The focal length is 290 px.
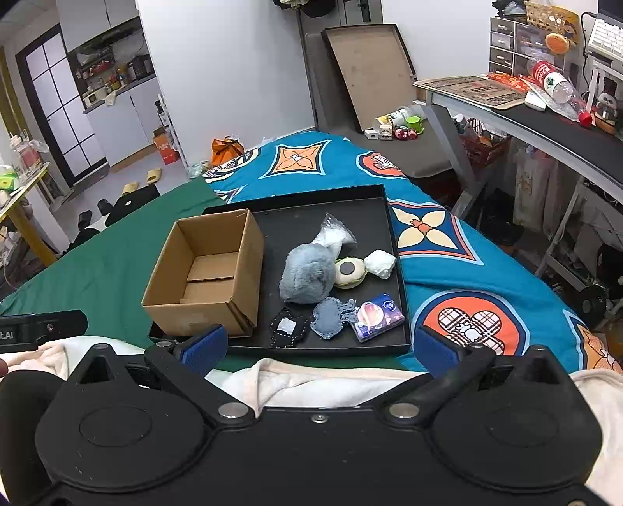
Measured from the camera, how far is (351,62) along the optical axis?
2.593 feet

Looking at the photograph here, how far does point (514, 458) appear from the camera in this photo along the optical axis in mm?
34

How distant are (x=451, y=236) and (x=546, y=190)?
0.36 meters

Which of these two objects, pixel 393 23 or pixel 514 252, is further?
pixel 393 23

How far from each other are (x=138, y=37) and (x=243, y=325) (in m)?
3.04

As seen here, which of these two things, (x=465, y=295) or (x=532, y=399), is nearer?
(x=532, y=399)

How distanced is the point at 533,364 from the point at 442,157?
2.448 ft

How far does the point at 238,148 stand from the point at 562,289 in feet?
5.10

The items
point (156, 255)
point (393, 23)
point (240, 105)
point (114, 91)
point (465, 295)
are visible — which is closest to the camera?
point (465, 295)

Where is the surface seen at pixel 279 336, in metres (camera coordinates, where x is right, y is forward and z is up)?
(-0.053, 0.374, -0.107)

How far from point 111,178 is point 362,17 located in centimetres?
239.9

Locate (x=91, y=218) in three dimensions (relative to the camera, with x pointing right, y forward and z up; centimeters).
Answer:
(-167.9, 164.8, 27.5)

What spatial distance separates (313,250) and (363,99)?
68.1 centimetres

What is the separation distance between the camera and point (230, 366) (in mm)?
360

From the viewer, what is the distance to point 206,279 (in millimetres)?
463

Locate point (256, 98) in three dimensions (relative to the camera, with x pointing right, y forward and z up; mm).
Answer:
(-364, 1489, 917)

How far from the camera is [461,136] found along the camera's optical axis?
0.57 metres

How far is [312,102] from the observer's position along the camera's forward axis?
1658 mm

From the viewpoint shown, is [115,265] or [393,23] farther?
[393,23]

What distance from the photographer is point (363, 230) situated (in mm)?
500

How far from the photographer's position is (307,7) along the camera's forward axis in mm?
978

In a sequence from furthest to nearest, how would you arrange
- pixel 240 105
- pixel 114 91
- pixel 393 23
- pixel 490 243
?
pixel 114 91, pixel 240 105, pixel 393 23, pixel 490 243

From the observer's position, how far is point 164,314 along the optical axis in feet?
1.12
